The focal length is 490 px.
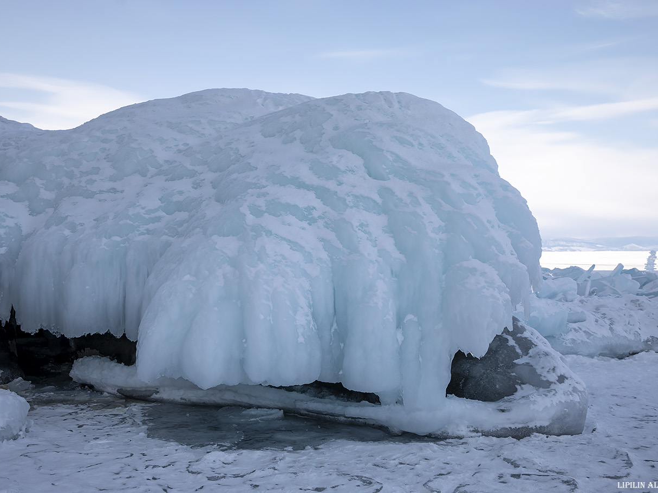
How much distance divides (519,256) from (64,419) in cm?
396

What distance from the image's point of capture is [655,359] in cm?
738

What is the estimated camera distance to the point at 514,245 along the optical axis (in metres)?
4.10

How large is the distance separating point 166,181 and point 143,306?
1.57 metres

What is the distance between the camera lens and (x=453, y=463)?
3124 millimetres

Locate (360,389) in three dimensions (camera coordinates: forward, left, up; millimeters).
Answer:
(3558, -230, -1052)

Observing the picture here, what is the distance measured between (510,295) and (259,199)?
2.21m

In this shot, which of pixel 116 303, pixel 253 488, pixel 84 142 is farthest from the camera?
pixel 84 142

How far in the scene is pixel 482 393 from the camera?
4146 millimetres

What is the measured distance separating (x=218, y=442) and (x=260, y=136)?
3.06m

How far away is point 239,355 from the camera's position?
11.7 ft

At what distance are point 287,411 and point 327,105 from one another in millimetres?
3063

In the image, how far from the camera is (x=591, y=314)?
8.59 meters

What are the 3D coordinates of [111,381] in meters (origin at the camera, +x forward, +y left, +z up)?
(4.80, 2.16, -1.34)

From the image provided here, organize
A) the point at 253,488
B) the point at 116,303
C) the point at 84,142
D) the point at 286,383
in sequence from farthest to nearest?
the point at 84,142 → the point at 116,303 → the point at 286,383 → the point at 253,488

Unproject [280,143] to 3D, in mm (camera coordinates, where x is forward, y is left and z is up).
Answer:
(4892, 492, 1044)

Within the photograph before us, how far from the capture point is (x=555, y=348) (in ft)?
25.4

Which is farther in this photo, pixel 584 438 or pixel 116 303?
pixel 116 303

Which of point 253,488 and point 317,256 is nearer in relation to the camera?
point 253,488

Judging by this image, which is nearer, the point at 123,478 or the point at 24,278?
the point at 123,478

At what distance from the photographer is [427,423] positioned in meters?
3.68

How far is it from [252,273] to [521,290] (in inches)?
82.4

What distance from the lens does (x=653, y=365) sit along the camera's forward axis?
6.96 metres
